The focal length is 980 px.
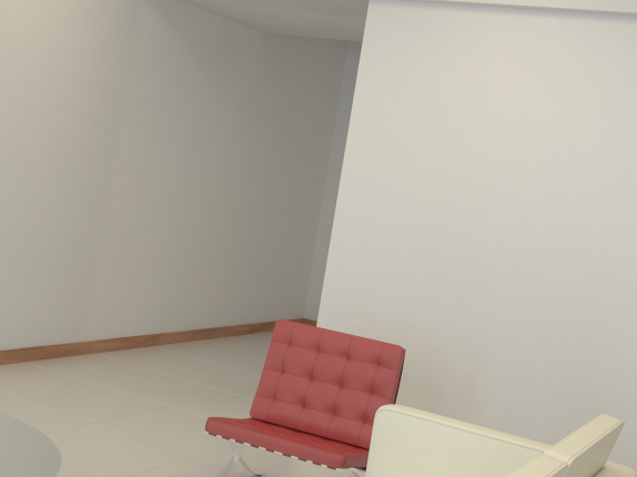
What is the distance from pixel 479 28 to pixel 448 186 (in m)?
0.99

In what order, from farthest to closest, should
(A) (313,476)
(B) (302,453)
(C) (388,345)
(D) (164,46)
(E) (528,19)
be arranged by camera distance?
(D) (164,46) > (E) (528,19) > (A) (313,476) > (C) (388,345) > (B) (302,453)

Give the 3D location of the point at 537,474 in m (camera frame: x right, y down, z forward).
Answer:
(0.55, 0.58, 2.51)

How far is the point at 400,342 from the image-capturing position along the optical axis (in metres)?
6.11

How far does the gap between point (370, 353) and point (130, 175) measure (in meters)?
3.28

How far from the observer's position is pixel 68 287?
715 centimetres

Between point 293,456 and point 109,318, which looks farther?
point 109,318

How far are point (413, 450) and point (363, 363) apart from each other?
3.78 ft

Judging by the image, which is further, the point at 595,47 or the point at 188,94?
the point at 188,94

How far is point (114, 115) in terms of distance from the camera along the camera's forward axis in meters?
7.23

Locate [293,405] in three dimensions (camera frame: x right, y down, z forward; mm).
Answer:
(-120, 813, 4952)

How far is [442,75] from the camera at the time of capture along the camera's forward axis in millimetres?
6009

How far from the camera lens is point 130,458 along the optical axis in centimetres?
517

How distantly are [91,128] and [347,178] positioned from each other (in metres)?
1.99

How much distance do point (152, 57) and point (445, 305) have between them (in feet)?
10.1

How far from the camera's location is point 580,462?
2880mm

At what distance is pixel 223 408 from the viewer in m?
6.48

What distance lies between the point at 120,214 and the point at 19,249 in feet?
3.28

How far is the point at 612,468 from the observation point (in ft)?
11.2

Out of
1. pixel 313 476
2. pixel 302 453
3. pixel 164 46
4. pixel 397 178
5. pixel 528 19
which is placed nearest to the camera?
pixel 302 453

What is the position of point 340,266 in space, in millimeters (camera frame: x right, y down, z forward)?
(139, 176, 6316)

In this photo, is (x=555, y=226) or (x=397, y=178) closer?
(x=555, y=226)

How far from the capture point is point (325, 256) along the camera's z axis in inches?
403
